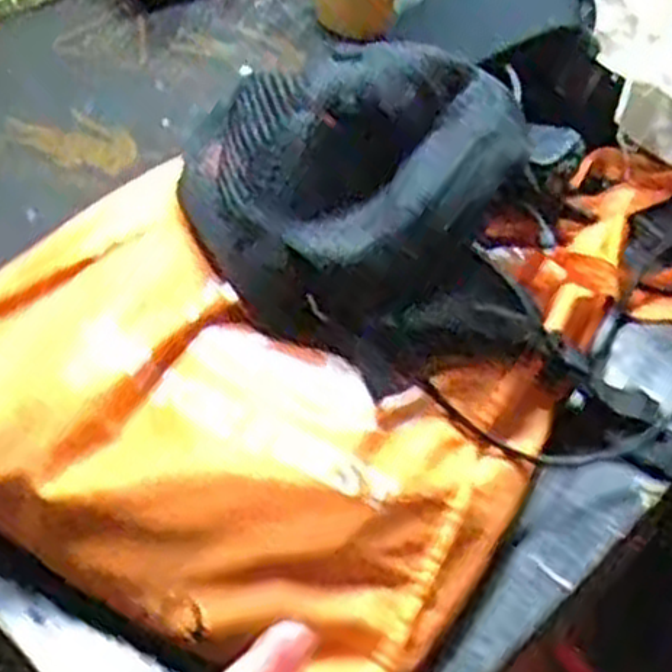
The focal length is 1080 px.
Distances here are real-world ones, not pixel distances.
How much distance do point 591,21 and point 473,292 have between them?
0.841 feet

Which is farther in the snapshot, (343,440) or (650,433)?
(650,433)

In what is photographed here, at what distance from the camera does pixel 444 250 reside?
23.39 inches

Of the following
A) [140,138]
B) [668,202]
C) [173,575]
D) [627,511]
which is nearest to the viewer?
[173,575]

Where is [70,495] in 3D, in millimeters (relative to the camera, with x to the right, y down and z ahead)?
(-132, 80, 553)

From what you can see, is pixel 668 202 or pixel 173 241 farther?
pixel 668 202

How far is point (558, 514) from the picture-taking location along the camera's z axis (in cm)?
61.0

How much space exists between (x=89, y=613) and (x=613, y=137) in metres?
0.462

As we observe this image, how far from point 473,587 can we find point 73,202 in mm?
417

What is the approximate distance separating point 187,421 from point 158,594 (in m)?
0.088

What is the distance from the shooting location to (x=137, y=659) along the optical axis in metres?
0.564

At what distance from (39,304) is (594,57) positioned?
0.395 meters

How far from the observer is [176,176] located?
0.678 metres

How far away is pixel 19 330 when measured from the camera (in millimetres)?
604

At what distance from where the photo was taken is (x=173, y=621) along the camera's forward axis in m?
0.544

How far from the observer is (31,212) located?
2.588 ft

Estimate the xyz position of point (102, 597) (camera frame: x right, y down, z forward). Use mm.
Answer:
(-118, 133, 559)

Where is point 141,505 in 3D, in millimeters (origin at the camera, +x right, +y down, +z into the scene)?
(-96, 85, 550)

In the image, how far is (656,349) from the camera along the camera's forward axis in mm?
696

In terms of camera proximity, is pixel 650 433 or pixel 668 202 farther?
pixel 668 202

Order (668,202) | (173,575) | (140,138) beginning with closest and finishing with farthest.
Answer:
(173,575)
(668,202)
(140,138)

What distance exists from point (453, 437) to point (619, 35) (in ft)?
1.078

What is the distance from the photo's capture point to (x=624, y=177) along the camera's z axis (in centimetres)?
75.6
